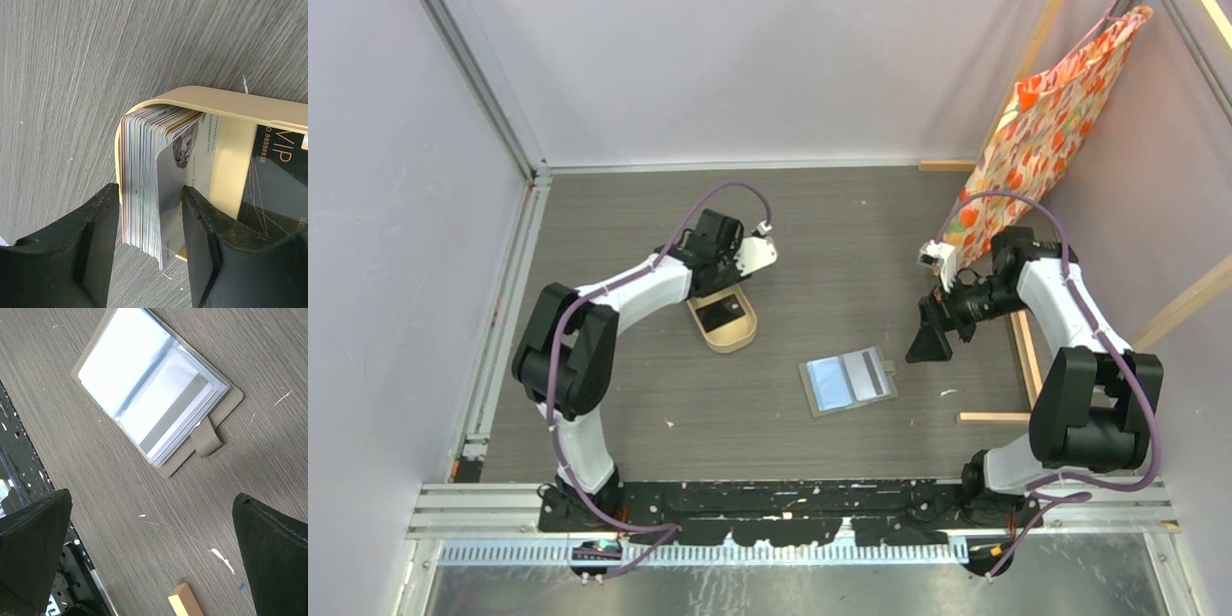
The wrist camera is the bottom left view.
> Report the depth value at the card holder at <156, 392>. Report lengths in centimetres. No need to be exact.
25 centimetres
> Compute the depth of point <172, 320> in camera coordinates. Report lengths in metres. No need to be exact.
0.25 metres
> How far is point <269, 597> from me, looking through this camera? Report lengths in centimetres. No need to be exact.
10 centimetres
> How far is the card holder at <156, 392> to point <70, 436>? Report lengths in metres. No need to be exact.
0.13 metres
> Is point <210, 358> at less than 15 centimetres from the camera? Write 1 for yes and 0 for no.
0
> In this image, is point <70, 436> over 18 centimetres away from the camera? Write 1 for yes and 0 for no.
1
